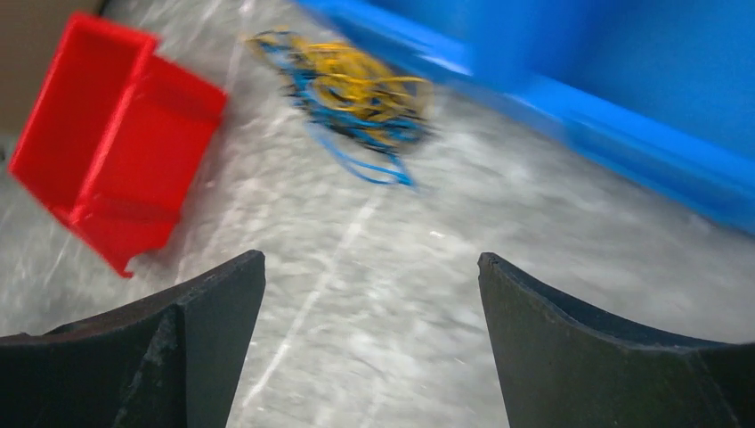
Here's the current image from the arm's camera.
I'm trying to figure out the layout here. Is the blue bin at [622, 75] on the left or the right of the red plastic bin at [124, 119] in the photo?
right

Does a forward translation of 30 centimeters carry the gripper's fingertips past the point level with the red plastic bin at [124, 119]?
yes

